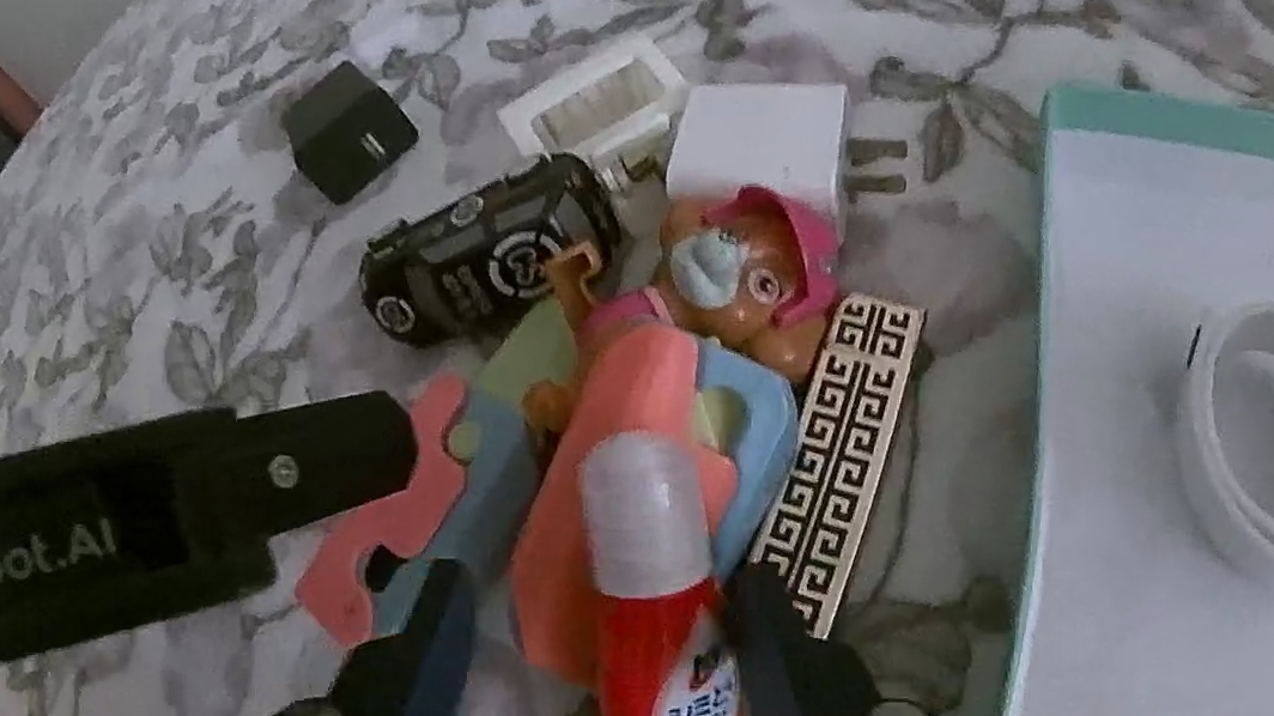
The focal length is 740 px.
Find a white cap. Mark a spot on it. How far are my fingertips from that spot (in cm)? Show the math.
Where the fingertips would meet: pixel (601, 589), depth ≈ 12.9 cm
White cap: pixel (644, 516), depth ≈ 11.1 cm
Ahead = object depth − fingertip depth = 11.1 − 12.9 = -1.8 cm
Right of the fingertips ≈ 0.6 cm
Down from the fingertips ≈ -1.7 cm
Total distance = √(ahead² + right² + down²) = √((-1.8)² + 0.6² + (-1.7)²) = 2.5 cm
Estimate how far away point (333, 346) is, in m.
0.229
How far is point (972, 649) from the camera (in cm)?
12.6
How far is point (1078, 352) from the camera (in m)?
0.139
